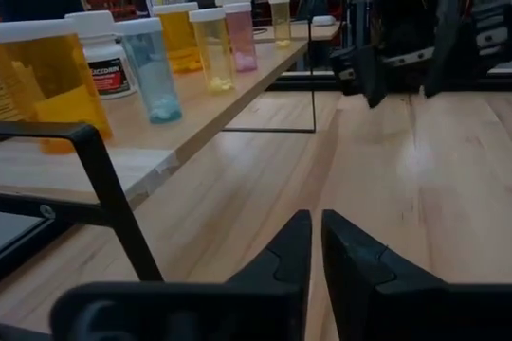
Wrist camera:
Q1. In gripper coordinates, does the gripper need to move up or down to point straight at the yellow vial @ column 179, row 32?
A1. up

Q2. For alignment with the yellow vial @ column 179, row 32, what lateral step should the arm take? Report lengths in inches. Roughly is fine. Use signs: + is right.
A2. -5

